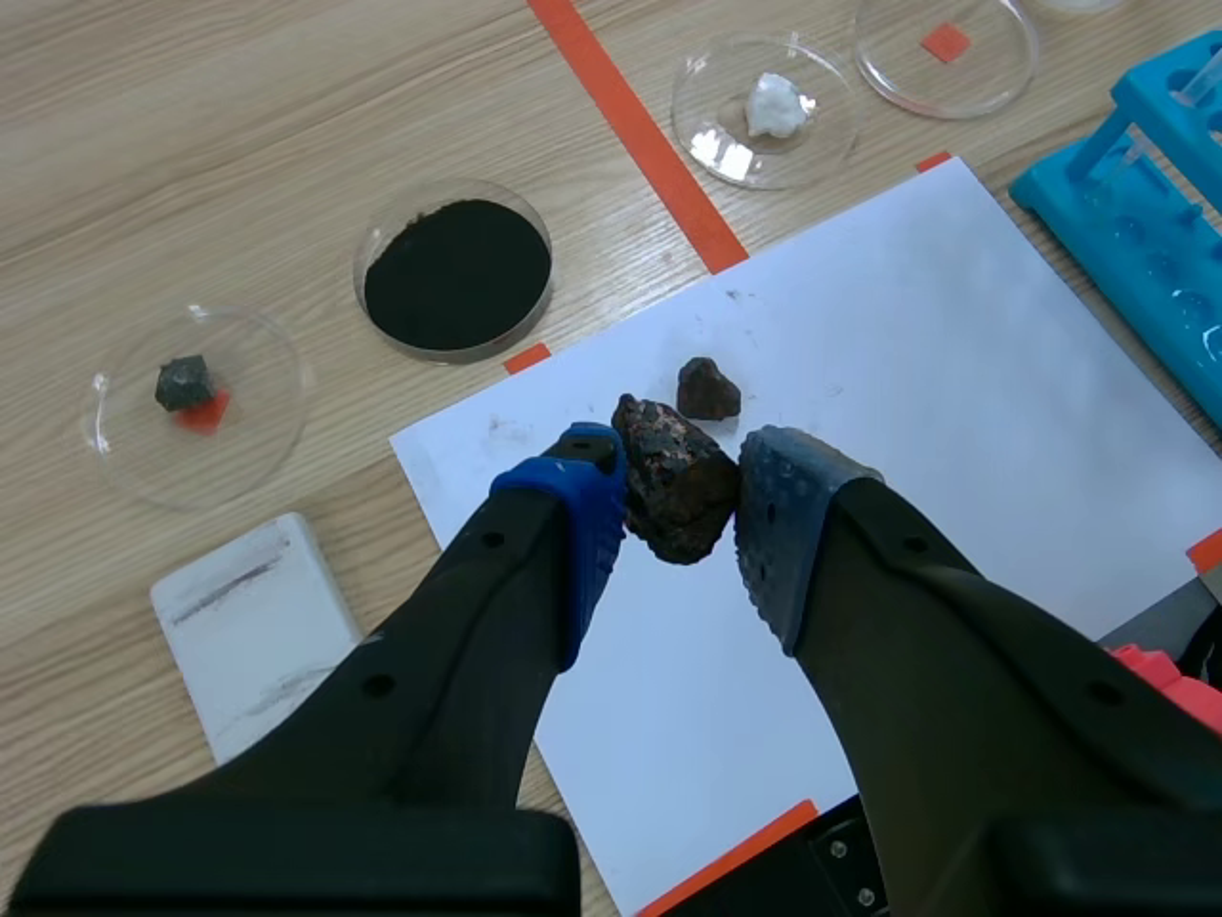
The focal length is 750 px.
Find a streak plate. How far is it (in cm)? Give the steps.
Pixel: (256, 639)
Endpoints: (182, 672), (341, 597)
Span in the image = sqrt((341 - 182)^2 + (672 - 597)^2) = 176 px
Actual span: about 6.2 cm
Distance = focal length * actual span / span in the image = 750 * 6.2 / 176 = 26.4 cm
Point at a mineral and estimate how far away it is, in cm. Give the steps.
Pixel: (674, 491)
Endpoints: (669, 408), (692, 561)
Span in the image = sqrt((692 - 669)^2 + (561 - 408)^2) = 155 px
Actual span: about 2.8 cm
Distance = focal length * actual span / span in the image = 750 * 2.8 / 155 = 13.5 cm
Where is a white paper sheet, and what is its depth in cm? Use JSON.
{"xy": [993, 440], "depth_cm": 30.9}
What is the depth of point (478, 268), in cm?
33.3
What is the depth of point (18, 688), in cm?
27.9
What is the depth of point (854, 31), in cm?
38.1
